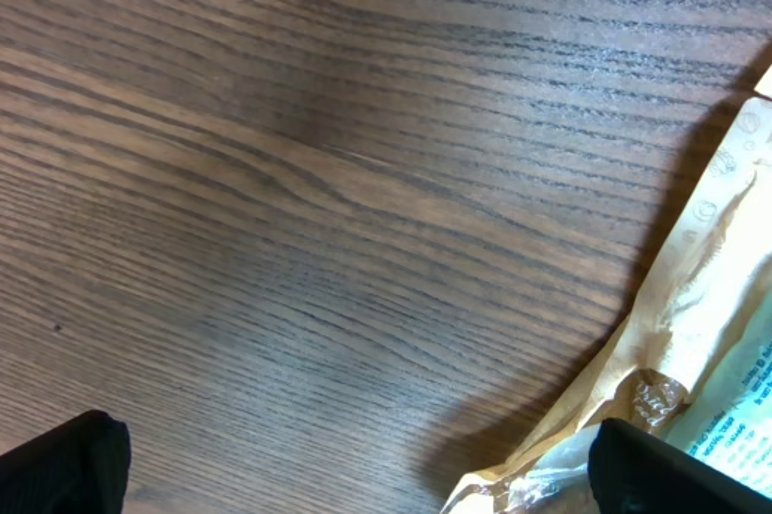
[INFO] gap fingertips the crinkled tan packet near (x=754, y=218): 13.2 centimetres
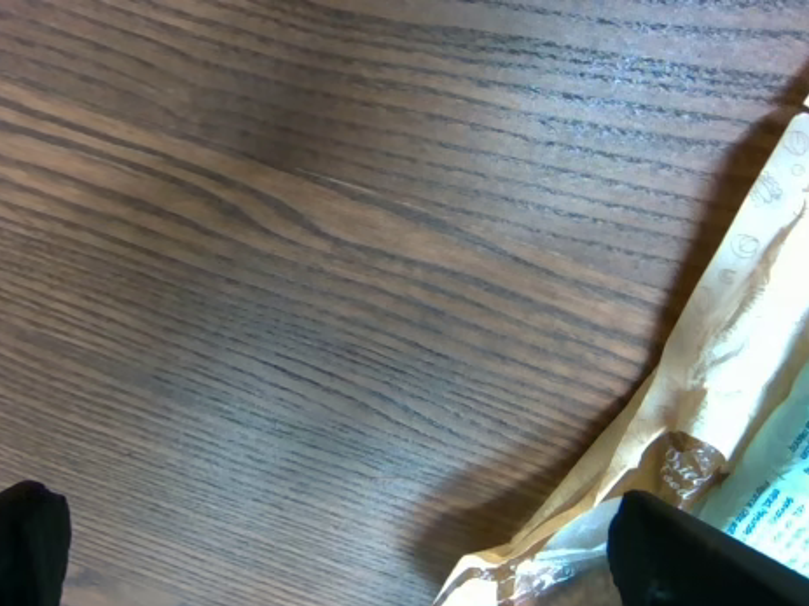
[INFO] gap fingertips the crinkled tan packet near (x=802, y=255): 13.2 centimetres
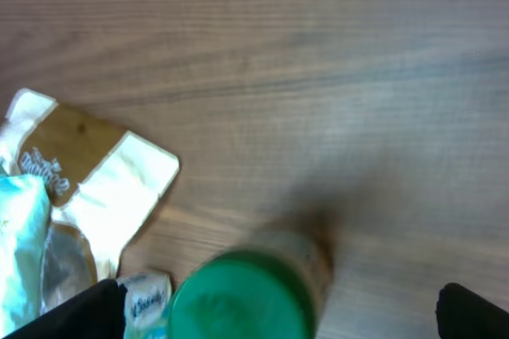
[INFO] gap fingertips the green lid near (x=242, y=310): 5.9 centimetres
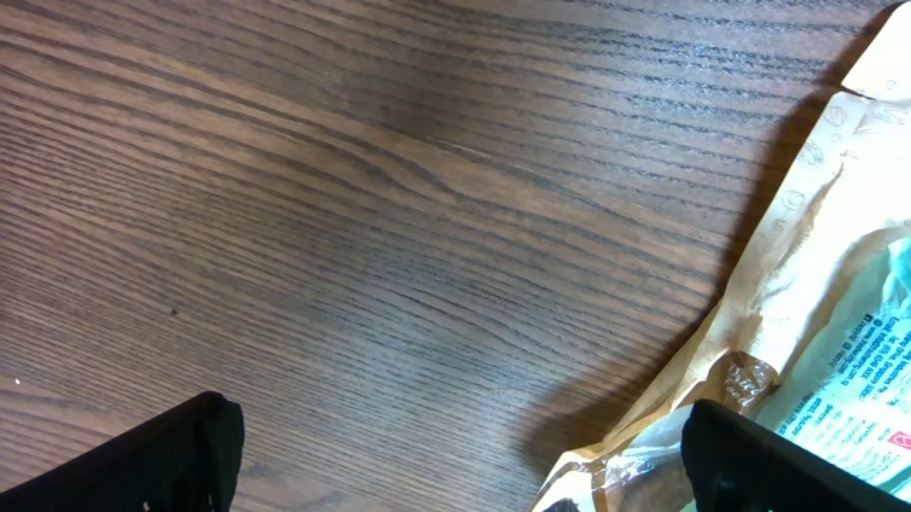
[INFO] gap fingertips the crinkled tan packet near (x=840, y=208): 13.2 centimetres
